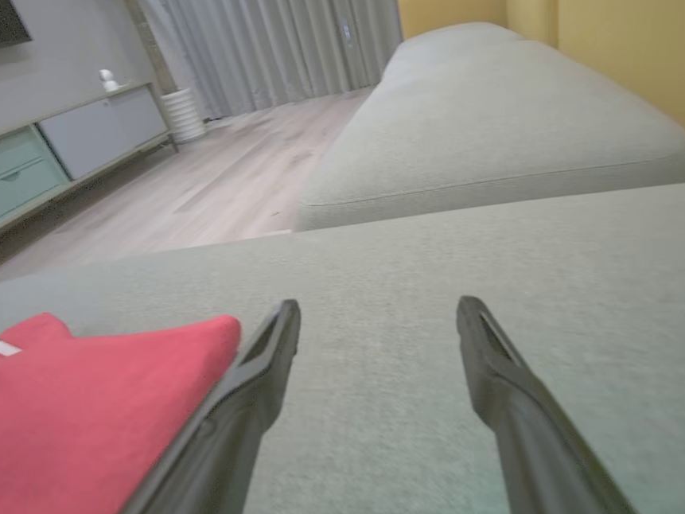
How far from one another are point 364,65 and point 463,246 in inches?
135.67

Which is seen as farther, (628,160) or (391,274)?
(628,160)

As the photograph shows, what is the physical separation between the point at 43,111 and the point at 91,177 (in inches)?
22.13

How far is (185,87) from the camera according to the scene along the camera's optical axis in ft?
11.283

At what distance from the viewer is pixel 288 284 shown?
0.295m

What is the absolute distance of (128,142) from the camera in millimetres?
2542

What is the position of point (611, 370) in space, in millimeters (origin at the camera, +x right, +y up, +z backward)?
(119, -50, -160)

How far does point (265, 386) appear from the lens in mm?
80

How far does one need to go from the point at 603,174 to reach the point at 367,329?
1.250 feet

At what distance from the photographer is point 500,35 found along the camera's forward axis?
55.96 inches

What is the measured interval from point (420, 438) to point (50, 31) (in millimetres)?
3287

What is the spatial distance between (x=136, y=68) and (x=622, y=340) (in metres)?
3.683

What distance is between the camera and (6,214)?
72.94 inches

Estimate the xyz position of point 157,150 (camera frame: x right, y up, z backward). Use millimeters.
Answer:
(-1434, 821, -3201)

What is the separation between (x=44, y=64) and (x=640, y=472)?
10.560ft

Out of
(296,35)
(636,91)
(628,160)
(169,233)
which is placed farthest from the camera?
(296,35)

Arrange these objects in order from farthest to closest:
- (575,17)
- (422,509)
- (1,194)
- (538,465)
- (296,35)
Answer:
1. (296,35)
2. (1,194)
3. (575,17)
4. (422,509)
5. (538,465)

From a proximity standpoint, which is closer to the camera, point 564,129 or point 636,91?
point 564,129

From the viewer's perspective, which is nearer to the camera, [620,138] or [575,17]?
[620,138]

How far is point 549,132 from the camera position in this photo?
493 mm

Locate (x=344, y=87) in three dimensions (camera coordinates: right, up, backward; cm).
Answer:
(2.0, 146.6, -348.1)

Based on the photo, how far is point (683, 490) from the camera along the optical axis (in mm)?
116

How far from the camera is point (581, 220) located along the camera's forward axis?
279mm
